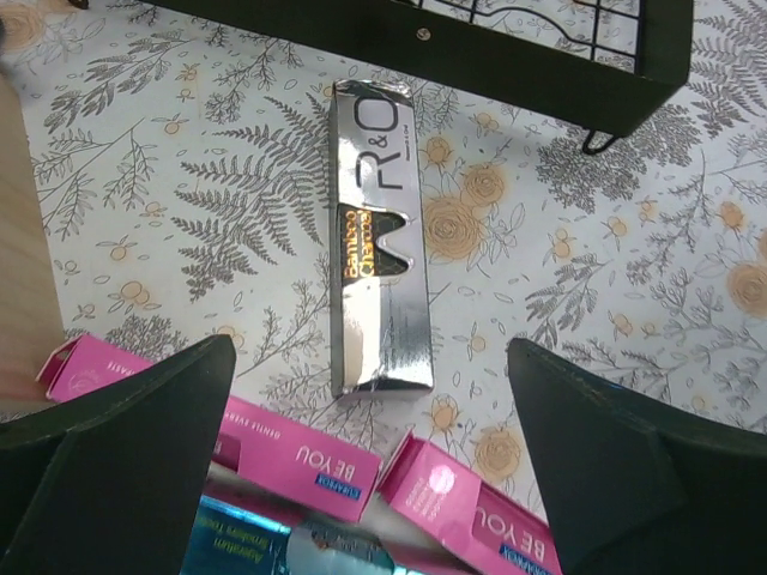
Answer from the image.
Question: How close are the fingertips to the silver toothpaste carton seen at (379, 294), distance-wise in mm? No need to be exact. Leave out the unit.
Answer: 95

